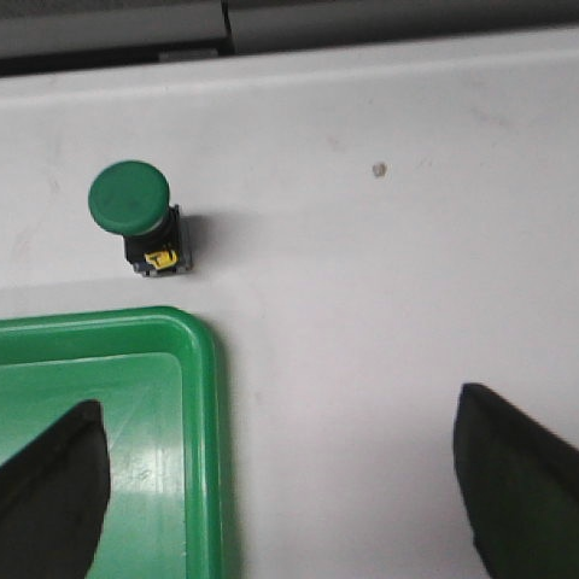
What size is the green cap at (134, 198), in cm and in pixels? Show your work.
Real size ≈ 3.7 cm
Endpoints: (91, 190), (168, 205)
Apparent size = √((168 − 91)² + (205 − 190)²) = 78 px
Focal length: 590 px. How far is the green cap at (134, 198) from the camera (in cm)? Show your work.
Distance = focal length × real size / apparent size = 590 × 3.7 / 78 = 28.0 cm
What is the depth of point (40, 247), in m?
0.355
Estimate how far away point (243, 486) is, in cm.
30.8
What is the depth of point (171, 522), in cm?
30.4
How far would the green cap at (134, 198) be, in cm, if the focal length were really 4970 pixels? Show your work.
Distance = focal length × real size / apparent size = 4970 × 3.7 / 78 = 235.8 cm
